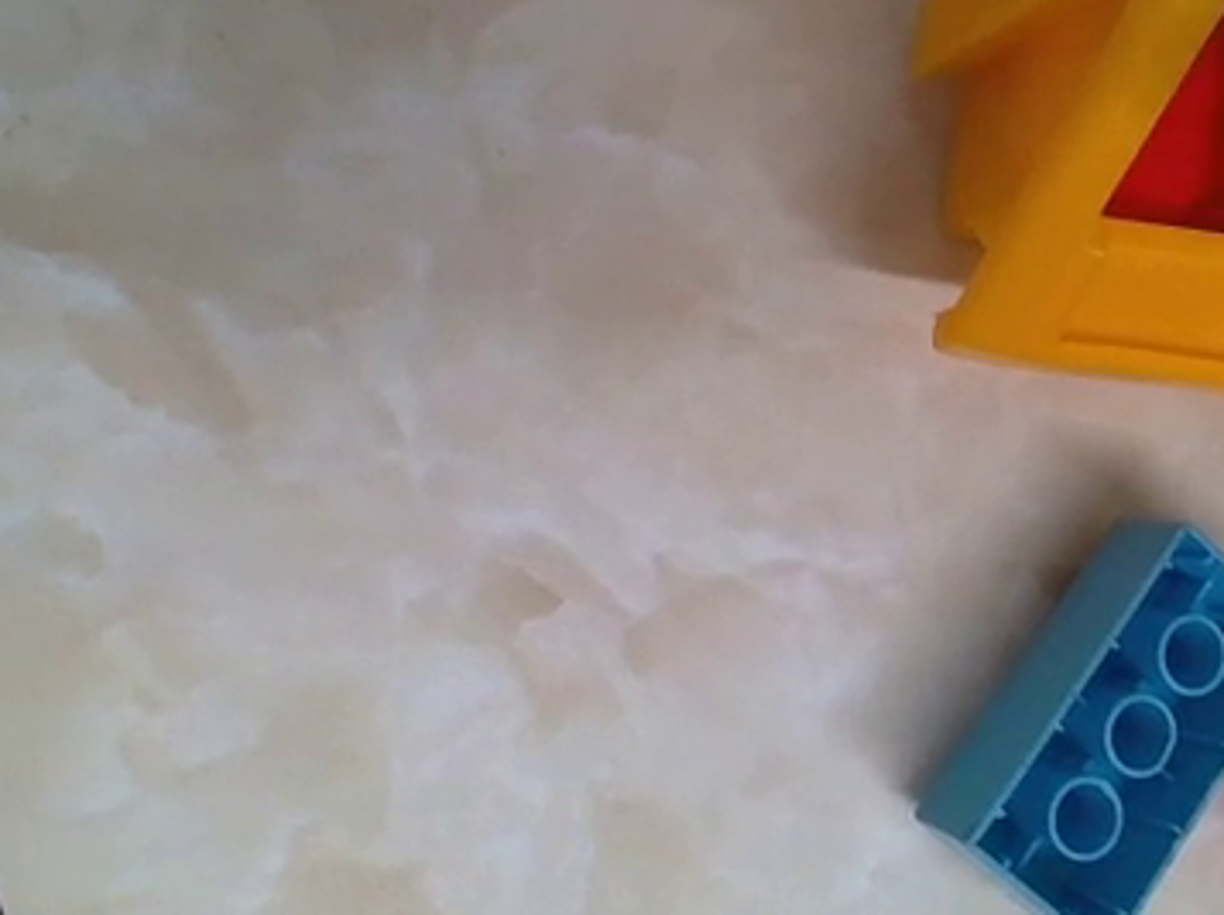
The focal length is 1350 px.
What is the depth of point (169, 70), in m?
0.207
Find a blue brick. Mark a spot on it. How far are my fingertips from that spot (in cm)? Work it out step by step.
Where the fingertips would meet: at (647, 876), depth ≈ 9.4 cm
Blue brick: at (1081, 783), depth ≈ 21.0 cm
Ahead = object depth - fingertip depth = 21.0 - 9.4 = 11.6 cm
Right of the fingertips ≈ 6.9 cm
Down from the fingertips ≈ 2.8 cm
Distance = √(ahead² + right² + down²) = √(11.6² + 6.9² + 2.8²) = 13.8 cm
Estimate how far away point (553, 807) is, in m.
0.213
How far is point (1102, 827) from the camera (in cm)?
21.3
